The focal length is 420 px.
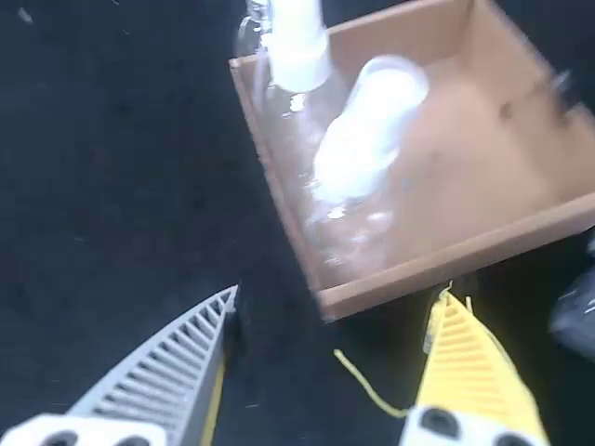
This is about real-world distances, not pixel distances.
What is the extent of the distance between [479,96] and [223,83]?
175 millimetres

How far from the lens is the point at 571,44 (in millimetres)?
284

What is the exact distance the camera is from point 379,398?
0.703 ft

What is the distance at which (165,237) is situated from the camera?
10.61 inches

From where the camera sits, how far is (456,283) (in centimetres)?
22.9

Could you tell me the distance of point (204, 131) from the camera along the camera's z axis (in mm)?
297

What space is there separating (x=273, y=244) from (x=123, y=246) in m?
0.098

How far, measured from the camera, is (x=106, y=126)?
0.311 metres

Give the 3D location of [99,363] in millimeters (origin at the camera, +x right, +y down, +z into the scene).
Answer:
(-107, 84, 245)

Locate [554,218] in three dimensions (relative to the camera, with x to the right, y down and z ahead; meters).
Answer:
(0.110, 0.000, 0.175)

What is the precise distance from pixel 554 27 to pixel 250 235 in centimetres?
25.3

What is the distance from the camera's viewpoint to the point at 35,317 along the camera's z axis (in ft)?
0.859

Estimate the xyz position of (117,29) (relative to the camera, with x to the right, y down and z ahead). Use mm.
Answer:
(-139, -155, 350)

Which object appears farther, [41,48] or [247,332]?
[41,48]

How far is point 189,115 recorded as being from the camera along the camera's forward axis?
0.304 m

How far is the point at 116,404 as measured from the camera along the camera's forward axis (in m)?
0.081

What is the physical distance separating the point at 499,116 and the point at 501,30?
0.049m

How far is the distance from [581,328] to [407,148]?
5.23 inches

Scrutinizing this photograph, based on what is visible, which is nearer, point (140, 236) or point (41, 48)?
point (140, 236)

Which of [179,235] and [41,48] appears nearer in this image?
[179,235]

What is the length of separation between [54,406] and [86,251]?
9.2 cm
